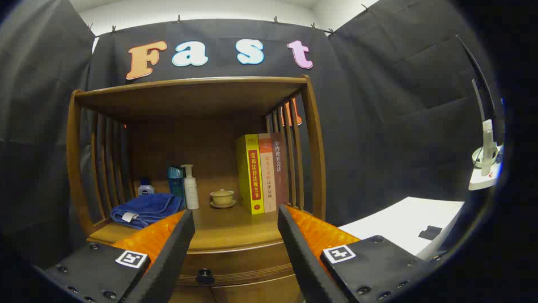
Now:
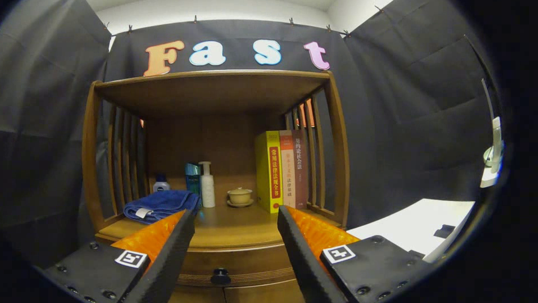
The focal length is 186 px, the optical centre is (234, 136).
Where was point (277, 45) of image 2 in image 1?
[260, 44]
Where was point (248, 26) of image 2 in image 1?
[231, 26]
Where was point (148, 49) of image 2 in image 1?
[130, 50]
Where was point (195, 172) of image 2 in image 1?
[178, 175]
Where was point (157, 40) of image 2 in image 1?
[140, 41]
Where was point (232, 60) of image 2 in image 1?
[214, 60]
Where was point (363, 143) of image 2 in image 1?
[346, 141]
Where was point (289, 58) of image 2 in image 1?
[272, 58]
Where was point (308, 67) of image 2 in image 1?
[291, 66]
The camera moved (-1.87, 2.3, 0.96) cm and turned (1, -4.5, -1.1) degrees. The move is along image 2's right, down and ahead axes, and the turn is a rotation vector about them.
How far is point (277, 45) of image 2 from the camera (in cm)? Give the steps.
Same point in image 1: (260, 44)
Lens distortion: too large to triangulate
Depth by eye ≈ 125.9 cm
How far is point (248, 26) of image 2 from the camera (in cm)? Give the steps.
Same point in image 1: (231, 26)
Lens distortion: too large to triangulate
Depth by eye ≈ 127.3 cm
